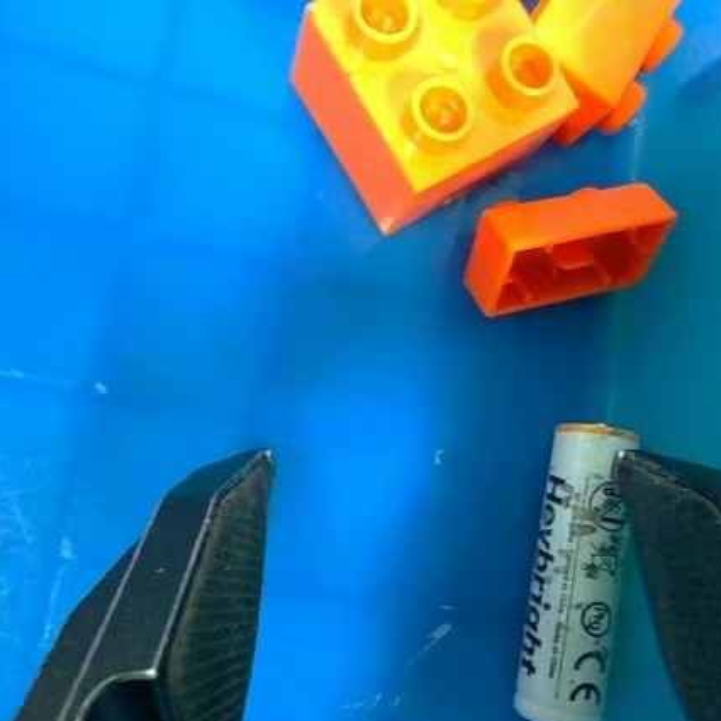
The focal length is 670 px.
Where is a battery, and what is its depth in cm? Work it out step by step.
Location: (581, 577)
Edge pixels: (533, 572), (617, 583)
Span in the image = √((617 − 533)² + (583 − 572)²) = 85 px
Actual span ≈ 1.4 cm
Depth = focal length × actual span / span in the image = 670 × 1.4 / 85 = 11.0 cm
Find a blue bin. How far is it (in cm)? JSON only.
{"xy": [11, 253], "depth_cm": 11.4}
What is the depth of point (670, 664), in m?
0.085
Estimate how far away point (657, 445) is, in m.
0.111
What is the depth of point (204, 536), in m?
0.073
